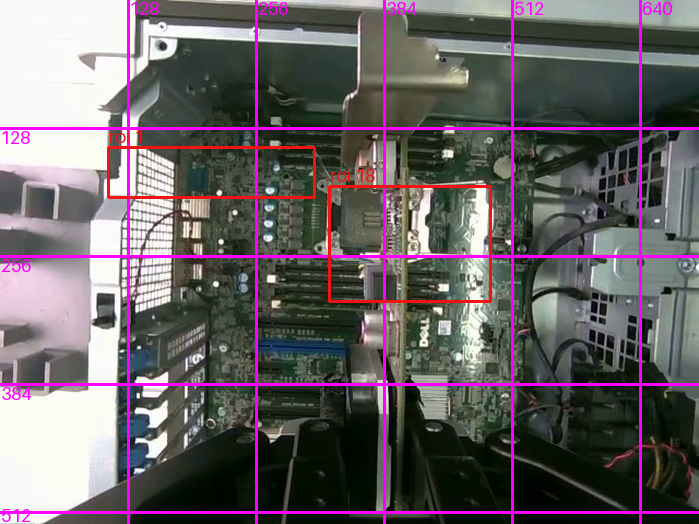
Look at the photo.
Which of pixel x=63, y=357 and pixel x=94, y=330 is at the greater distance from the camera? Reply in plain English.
Of pixel x=63, y=357 and pixel x=94, y=330, the one sitting further away is pixel x=63, y=357.
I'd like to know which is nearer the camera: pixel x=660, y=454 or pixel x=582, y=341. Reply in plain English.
Looking at pixel x=660, y=454 and pixel x=582, y=341, what sits nearer the lens is pixel x=660, y=454.
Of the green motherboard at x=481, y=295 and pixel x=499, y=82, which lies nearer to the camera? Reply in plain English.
From the camera's viewpoint, the closer of the green motherboard at x=481, y=295 and pixel x=499, y=82 is pixel x=499, y=82.
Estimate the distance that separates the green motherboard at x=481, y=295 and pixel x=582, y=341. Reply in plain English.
The distance separating the green motherboard at x=481, y=295 and pixel x=582, y=341 is roughly 9cm.
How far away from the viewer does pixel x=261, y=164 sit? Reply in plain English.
In camera coordinates, pixel x=261, y=164 has a depth of 38cm.
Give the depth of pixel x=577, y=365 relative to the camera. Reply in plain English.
Pixel x=577, y=365 lies at roughly 34cm from the camera.
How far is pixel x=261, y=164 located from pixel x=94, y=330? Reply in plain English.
Pixel x=94, y=330 lies at a distance from pixel x=261, y=164 of about 20cm.
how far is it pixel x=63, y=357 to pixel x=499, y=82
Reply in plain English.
Measured point to point, pixel x=63, y=357 and pixel x=499, y=82 are 42cm apart.
